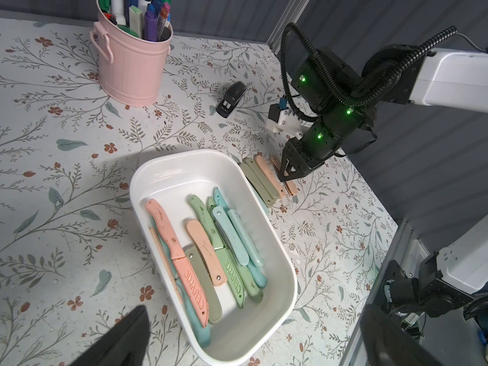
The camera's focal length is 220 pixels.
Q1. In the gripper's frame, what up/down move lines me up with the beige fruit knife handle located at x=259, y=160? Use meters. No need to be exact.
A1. down: 0.06

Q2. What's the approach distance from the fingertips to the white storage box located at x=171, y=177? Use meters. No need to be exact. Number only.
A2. 0.24

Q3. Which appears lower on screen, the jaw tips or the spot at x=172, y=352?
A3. the spot at x=172, y=352

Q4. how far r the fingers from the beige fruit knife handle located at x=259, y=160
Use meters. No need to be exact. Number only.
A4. 0.39

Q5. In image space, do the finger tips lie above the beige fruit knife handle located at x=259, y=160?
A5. no

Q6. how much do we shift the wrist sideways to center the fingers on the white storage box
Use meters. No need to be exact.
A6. left: 0.12

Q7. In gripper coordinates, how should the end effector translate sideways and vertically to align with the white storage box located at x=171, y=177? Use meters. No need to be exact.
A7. left: 0.12, then down: 0.04

